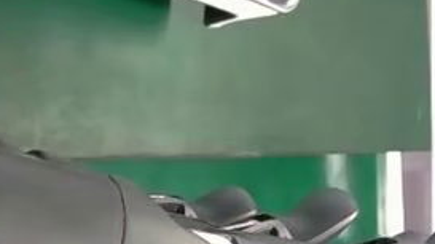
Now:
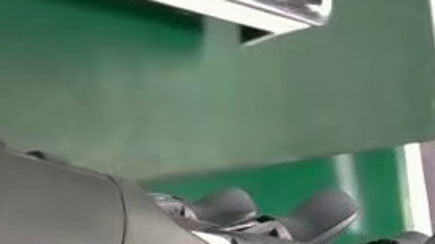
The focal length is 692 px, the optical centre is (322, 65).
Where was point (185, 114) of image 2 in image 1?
[143, 94]
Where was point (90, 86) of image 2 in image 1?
[36, 53]
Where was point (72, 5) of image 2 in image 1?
out of view
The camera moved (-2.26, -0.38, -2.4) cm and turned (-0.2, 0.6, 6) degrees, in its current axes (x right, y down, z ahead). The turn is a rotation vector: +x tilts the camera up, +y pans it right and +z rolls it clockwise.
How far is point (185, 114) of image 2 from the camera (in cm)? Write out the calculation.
Same point in image 1: (143, 94)
Lens distortion: small
Corrected for the turn = (143, 94) rotated by (0.2, -0.6, -6) degrees = (139, 111)
Shift in x = 139 - 185 = -46 px
Pixels from centre = 139 - 322 = -183 px
Depth = (focal length * move right - pixels from centre * move ahead) / shift = (692 * (-2.26) - (-183) * (-2.4)) / (-46) = (-1563.92 - 439.2) / (-46) = -2003.12 / (-46) = 43.5 cm
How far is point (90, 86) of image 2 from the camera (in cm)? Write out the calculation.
Same point in image 1: (36, 53)
Lens distortion: small
Corrected for the turn = (36, 53) rotated by (0.2, -0.6, -6) degrees = (28, 81)
Shift in x = 28 - 90 = -62 px
Pixels from centre = 28 - 322 = -294 px
Depth = (focal length * move right - pixels from centre * move ahead) / shift = (692 * (-2.26) - (-294) * (-2.4)) / (-62) = (-1563.92 - 705.6) / (-62) = -2269.52 / (-62) = 36.6 cm
